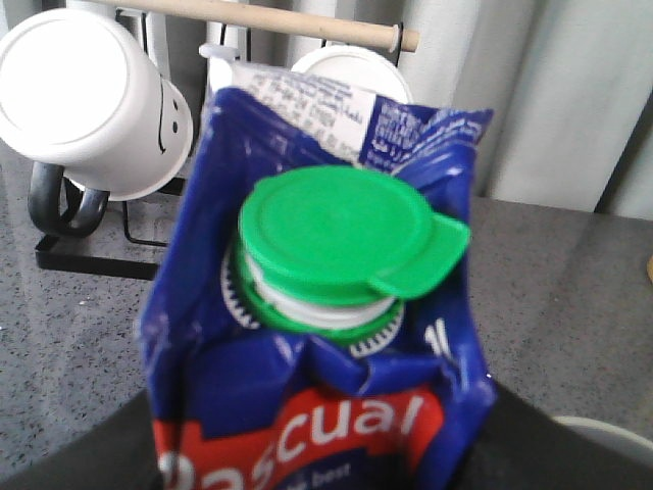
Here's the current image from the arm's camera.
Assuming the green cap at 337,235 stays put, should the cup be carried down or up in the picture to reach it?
down

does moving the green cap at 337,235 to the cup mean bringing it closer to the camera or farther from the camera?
farther

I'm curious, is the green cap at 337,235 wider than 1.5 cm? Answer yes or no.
Yes.

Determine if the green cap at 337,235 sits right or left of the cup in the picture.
right

